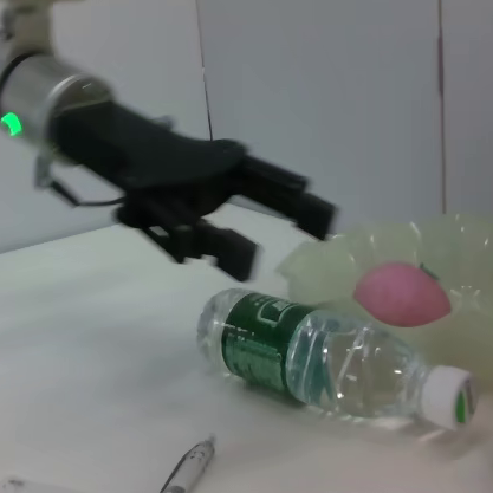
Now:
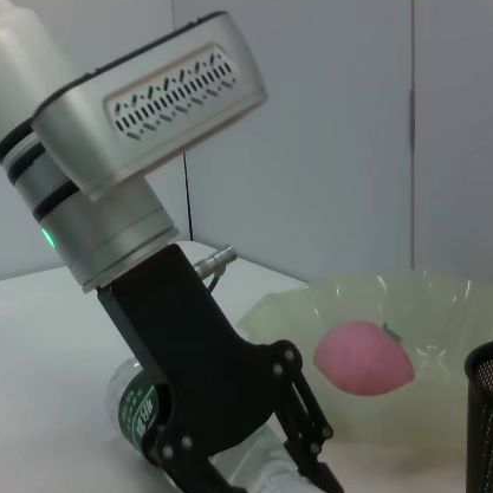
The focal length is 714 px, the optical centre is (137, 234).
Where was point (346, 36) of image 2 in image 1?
out of view
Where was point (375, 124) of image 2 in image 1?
[404, 73]
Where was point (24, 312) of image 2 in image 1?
[61, 273]
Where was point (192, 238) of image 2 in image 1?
hidden
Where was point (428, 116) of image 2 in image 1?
[458, 61]
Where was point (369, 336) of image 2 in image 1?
[406, 275]
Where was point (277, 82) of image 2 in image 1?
[303, 36]
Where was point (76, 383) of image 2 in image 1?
[118, 334]
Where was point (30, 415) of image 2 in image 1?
[77, 364]
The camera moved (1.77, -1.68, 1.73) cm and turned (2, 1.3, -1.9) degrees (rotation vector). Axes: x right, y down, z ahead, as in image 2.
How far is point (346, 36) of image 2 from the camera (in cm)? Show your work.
In image 1: out of view, so can't triangulate
Depth ≈ 64.8 cm
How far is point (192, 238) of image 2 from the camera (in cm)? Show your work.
In image 1: hidden, so can't triangulate
Depth ≈ 100.2 cm
